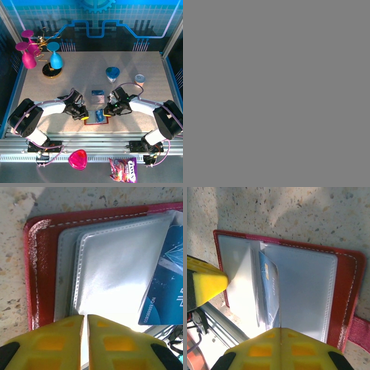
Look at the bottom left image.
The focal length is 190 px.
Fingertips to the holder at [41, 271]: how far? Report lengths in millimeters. 42 mm
